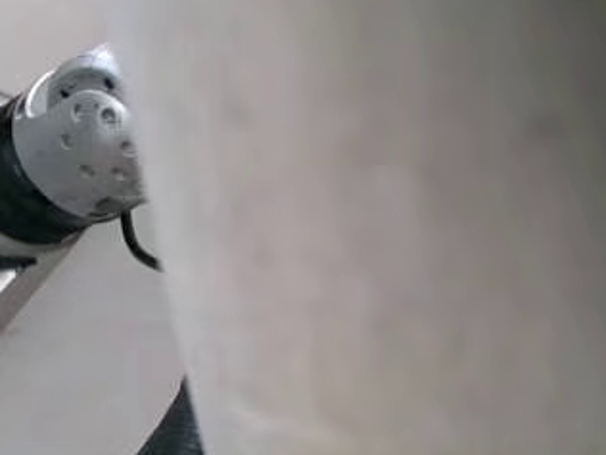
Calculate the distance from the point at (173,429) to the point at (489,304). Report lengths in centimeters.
The actual distance between the point at (173,429) and the point at (489,304) is close to 4.2 cm.
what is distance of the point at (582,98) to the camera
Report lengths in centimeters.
Along the camera's viewing axis, the point at (582,98) is 4.1 cm out.
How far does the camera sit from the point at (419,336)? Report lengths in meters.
From the viewpoint of this photo, the point at (419,336) is 0.050 m away.
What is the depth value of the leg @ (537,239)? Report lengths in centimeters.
The camera is separated from the leg @ (537,239) by 4.5 cm.
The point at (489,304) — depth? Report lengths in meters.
The camera sees the point at (489,304) at a depth of 0.047 m.
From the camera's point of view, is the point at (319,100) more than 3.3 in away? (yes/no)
No
